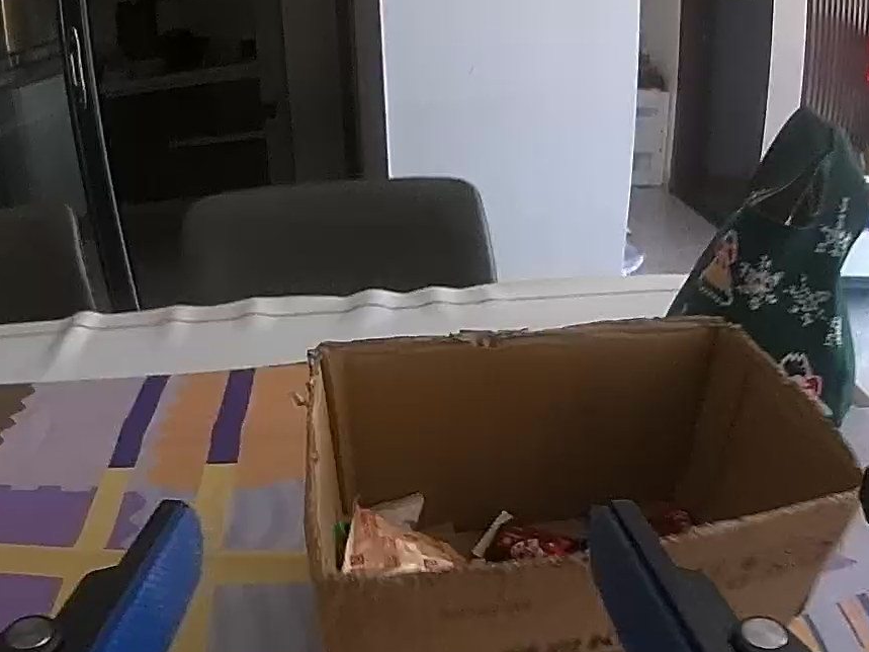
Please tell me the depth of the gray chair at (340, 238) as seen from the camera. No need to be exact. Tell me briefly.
Maybe 72 cm.
